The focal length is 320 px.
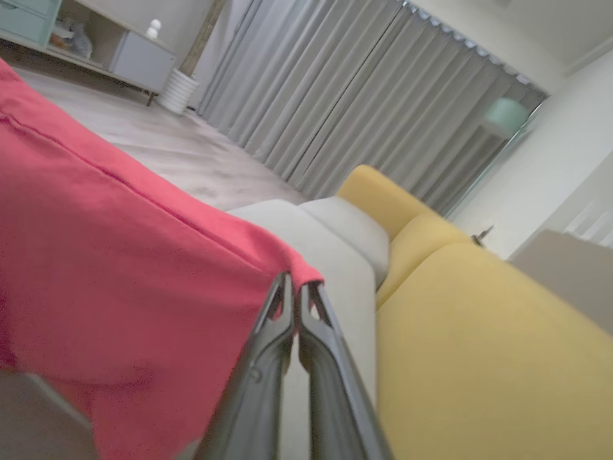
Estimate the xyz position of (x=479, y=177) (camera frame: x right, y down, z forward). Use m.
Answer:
(1.630, -0.491, 3.058)

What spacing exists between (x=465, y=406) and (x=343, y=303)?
358mm

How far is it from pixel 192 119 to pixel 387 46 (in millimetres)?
2038

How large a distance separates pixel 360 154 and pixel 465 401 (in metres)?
3.064

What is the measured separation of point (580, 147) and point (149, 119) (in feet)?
8.738

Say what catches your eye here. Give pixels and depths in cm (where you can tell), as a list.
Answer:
- low teal cabinet [75,38]: 201.6 cm
- wooden floor [170,147]: 215.8 cm
- garment [75,256]
- white ribbed pot [178,89]: 287.7 cm

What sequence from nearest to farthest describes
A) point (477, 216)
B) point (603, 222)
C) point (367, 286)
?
point (367, 286), point (603, 222), point (477, 216)

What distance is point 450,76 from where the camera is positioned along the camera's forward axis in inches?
119.95

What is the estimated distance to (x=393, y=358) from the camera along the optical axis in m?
0.781

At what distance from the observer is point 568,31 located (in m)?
2.480

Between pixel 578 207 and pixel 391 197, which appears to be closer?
pixel 578 207

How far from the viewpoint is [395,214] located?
2.438 m

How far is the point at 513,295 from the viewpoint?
60.0 cm

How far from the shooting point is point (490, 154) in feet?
9.973

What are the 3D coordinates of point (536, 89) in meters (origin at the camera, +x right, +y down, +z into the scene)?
(2.037, -1.239, 2.901)

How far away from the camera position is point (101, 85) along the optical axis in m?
2.361

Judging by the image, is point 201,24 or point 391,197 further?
point 201,24

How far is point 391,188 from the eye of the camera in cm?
251.4
